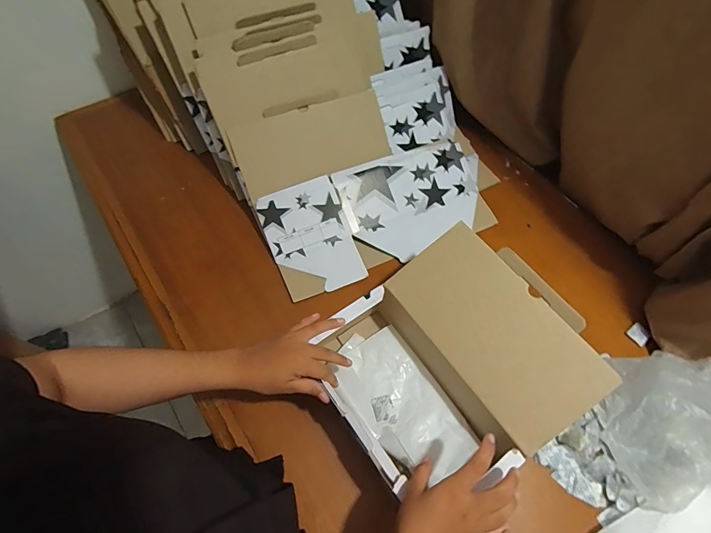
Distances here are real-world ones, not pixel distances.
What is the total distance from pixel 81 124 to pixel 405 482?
93.7 cm

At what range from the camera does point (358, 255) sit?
26.60 inches

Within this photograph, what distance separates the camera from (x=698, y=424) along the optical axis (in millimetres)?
443

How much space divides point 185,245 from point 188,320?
14.8 cm

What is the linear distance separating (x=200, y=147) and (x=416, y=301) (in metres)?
0.555

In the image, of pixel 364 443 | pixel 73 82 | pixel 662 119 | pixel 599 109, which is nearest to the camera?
pixel 364 443

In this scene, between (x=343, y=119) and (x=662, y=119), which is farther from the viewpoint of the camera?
(x=343, y=119)

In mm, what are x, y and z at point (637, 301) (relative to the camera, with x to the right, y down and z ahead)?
(485, 60, 650)

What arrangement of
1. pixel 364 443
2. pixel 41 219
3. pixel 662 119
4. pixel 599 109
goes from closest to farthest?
1. pixel 364 443
2. pixel 662 119
3. pixel 599 109
4. pixel 41 219

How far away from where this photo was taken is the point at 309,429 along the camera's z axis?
0.542 meters

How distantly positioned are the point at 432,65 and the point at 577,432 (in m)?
0.696

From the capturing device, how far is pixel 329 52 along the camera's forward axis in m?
0.654

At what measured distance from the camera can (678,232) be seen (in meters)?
0.569

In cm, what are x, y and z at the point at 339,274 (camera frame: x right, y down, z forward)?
(-2.9, 1.4, 65.6)

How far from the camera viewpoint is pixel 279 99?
0.643 m

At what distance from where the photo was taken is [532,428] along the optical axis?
443 mm

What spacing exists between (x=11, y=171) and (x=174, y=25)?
652 millimetres

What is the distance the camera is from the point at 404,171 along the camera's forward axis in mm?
714

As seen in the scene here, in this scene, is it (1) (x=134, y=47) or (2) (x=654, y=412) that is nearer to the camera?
(2) (x=654, y=412)

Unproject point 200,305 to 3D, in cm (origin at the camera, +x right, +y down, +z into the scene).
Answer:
(-25.8, 6.5, 62.9)

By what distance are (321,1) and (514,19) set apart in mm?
333

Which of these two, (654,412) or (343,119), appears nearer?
(654,412)

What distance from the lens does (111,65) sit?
78.4 cm
